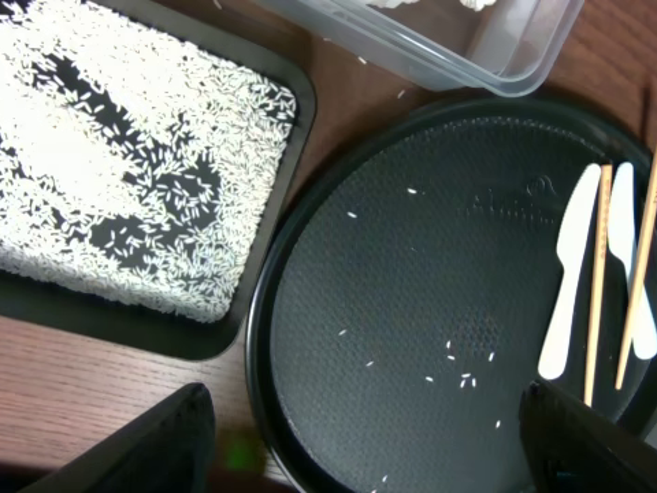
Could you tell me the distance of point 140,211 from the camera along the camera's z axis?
0.950 ft

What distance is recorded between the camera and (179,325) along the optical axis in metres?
0.30

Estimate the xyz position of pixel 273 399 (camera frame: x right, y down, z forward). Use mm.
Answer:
(-39, 109, 322)

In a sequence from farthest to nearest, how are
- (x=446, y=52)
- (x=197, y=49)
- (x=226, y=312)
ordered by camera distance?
(x=226, y=312)
(x=197, y=49)
(x=446, y=52)

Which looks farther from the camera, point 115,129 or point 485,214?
point 485,214

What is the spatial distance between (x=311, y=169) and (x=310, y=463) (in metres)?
0.22

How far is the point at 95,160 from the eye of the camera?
0.28 metres

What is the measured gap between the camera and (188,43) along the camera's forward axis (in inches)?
10.65

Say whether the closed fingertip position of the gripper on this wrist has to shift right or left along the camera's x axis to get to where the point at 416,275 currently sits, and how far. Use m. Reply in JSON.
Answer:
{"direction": "right", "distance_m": 0.057}

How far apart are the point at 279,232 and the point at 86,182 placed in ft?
0.39

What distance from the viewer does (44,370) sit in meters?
0.31

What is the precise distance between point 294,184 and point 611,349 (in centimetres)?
29.7

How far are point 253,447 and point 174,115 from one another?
0.24 metres

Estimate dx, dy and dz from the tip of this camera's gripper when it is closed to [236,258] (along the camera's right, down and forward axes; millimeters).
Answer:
(-68, -26, 208)

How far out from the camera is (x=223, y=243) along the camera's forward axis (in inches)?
11.81

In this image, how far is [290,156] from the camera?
0.29m

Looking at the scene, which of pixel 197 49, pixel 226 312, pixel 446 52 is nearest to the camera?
pixel 446 52

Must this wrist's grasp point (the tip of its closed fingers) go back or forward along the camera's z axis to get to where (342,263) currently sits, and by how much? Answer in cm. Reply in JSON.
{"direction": "forward", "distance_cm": 21.7}

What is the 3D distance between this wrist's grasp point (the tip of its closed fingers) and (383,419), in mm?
271

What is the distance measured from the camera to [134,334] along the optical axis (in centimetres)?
28.4

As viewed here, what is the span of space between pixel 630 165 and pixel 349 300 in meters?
0.23

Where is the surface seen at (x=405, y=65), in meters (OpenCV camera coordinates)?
(0.048, -0.112, 0.271)

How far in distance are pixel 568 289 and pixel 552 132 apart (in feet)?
0.41

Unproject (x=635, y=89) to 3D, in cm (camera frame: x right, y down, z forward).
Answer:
(23.0, -11.8, 31.2)

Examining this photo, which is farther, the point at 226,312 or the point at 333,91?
the point at 226,312

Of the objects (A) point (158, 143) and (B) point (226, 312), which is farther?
(B) point (226, 312)

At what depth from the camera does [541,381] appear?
1.154 ft
